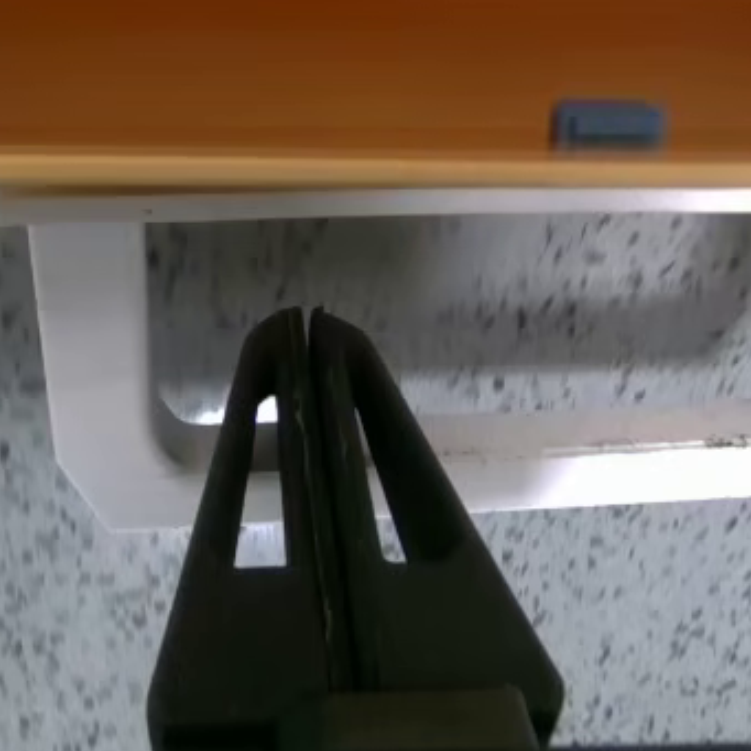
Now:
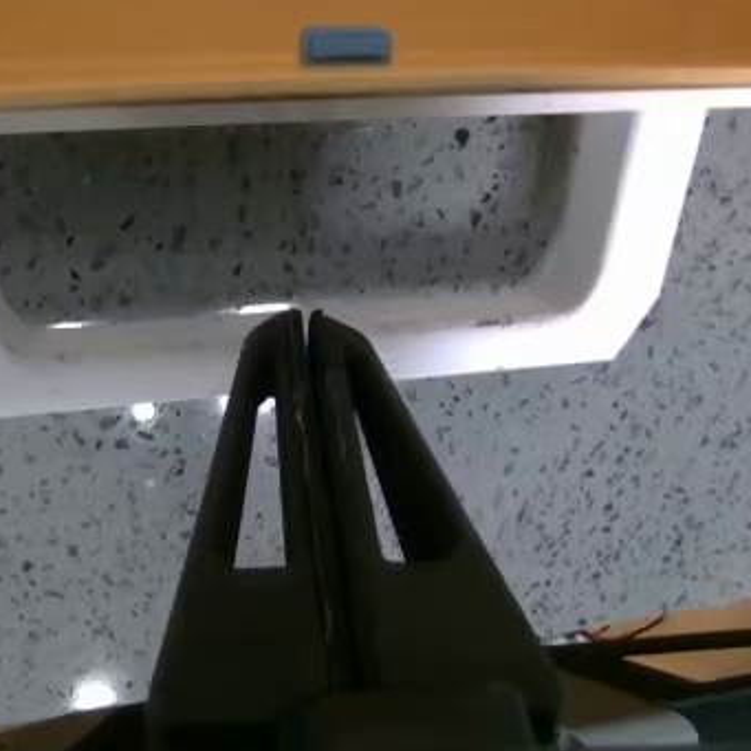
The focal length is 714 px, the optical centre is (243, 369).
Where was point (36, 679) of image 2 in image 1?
out of view
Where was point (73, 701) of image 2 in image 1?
out of view
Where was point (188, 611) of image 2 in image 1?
on the gripper
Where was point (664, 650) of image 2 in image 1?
out of view
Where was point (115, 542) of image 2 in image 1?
out of view
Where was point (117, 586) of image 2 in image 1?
out of view
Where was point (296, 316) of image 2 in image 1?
on the gripper
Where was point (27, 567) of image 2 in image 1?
out of view
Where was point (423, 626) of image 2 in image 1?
on the gripper
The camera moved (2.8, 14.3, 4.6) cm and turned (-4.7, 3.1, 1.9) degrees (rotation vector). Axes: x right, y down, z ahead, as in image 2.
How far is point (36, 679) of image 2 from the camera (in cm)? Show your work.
In image 1: out of view, so can't triangulate
Depth ≈ 19.8 cm
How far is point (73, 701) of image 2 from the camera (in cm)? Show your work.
In image 1: out of view, so can't triangulate
Depth ≈ 20.4 cm
